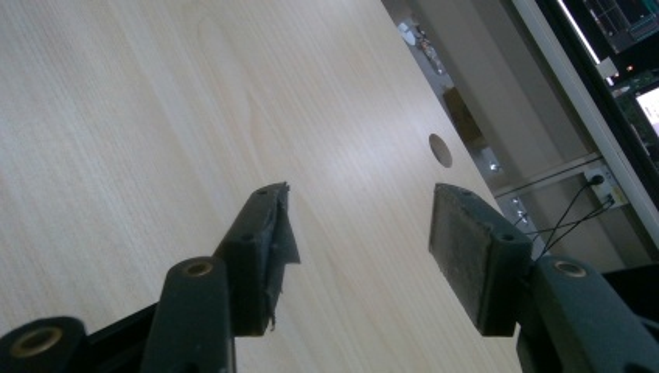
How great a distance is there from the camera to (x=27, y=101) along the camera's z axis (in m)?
0.161

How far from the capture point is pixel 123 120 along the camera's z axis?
7.40 inches

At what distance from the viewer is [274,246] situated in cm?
8.2

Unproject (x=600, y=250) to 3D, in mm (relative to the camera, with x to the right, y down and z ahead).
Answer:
(1196, 285, 1476)

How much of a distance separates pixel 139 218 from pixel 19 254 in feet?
0.155

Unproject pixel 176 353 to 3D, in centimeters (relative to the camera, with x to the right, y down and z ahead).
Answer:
(-2.2, 2.4, 4.8)

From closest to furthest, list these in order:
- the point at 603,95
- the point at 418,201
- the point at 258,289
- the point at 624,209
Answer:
the point at 258,289 → the point at 418,201 → the point at 603,95 → the point at 624,209

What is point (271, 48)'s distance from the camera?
0.299 metres

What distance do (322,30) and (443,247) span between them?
0.337 metres

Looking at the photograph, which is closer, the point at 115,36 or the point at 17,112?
the point at 17,112

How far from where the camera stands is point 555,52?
1.340 meters

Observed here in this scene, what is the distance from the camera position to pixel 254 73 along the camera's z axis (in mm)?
272

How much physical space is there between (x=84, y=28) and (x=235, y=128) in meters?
0.101

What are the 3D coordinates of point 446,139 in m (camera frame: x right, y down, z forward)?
(0.167, -0.067, 0.480)

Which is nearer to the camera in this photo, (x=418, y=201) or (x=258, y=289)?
(x=258, y=289)

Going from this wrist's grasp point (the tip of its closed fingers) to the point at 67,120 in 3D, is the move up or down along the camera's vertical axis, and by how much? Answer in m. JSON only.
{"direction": "up", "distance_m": 0.040}

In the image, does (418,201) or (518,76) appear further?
(518,76)

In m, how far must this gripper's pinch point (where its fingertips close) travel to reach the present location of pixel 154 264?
0.117

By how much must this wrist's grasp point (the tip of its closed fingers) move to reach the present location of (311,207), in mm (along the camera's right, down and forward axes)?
(-22, 10, 144)

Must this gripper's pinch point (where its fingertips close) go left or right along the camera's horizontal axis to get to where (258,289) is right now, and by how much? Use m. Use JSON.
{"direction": "left", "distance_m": 0.024}

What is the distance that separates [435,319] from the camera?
0.302m

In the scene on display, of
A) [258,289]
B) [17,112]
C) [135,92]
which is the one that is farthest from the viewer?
[135,92]

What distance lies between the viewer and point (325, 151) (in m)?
0.293

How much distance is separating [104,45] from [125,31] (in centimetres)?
2.0

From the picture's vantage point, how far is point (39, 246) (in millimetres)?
143

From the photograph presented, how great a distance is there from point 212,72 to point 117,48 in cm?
6.0

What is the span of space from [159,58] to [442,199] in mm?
208
